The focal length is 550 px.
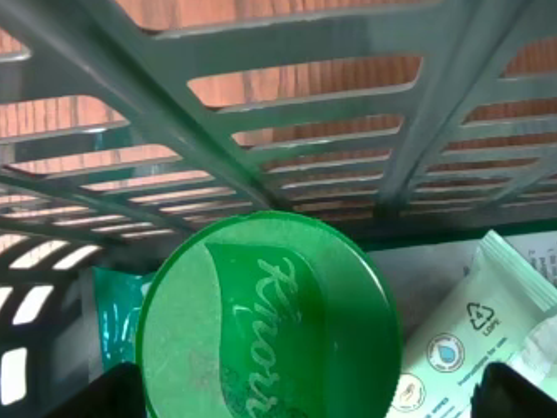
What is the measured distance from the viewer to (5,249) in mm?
171

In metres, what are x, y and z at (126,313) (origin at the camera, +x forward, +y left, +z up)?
(0.217, 0.059, -0.041)

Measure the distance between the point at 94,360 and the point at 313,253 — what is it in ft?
0.414

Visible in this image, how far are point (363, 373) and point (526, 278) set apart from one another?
0.094 m

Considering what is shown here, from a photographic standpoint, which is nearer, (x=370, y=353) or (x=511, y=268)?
(x=370, y=353)

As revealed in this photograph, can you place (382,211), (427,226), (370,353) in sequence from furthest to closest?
(427,226) → (382,211) → (370,353)

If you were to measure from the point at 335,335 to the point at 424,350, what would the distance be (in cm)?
7.2

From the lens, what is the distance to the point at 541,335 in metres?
0.187

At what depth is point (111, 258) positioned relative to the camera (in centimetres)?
21.4

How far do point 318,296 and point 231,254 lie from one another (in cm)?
2.4

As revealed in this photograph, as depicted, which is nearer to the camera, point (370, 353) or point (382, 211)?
point (370, 353)

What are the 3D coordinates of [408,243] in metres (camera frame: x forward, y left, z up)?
(0.209, -0.051, -0.013)

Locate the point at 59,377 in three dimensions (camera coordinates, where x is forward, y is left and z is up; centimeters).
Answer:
(21.9, 8.6, -6.6)

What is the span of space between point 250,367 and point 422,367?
81 millimetres

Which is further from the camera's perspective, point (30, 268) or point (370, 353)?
point (30, 268)

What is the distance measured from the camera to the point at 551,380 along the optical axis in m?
0.184

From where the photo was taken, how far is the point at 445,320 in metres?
0.193

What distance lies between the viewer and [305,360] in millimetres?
134

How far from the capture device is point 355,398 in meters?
0.132

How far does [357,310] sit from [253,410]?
3.5 centimetres

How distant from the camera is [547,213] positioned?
7.72 inches

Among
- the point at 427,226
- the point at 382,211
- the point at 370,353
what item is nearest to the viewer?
the point at 370,353

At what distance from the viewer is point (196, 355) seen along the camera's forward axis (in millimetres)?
136
